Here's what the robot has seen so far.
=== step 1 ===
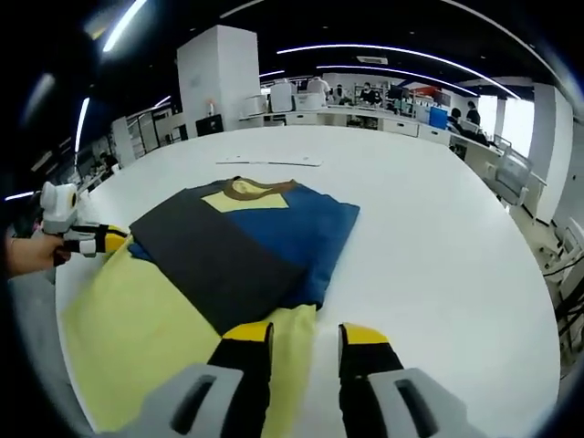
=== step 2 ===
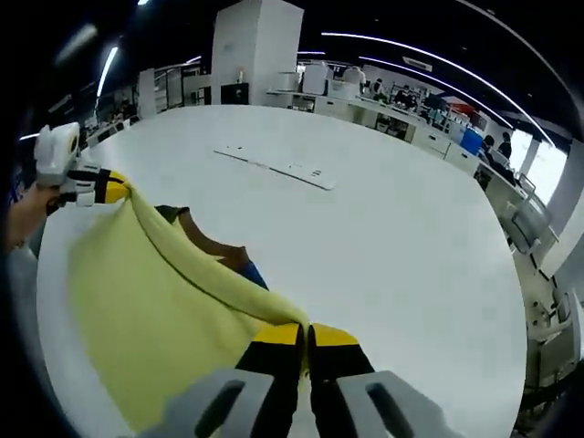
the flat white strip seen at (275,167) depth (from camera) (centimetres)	33.5
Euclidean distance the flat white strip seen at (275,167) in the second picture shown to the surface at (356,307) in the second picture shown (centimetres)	27.3
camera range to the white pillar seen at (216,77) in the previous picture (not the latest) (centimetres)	164.0
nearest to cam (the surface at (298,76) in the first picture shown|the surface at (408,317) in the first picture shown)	surface at (408,317) in the first picture shown
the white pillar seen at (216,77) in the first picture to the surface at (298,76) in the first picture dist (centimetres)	413.5
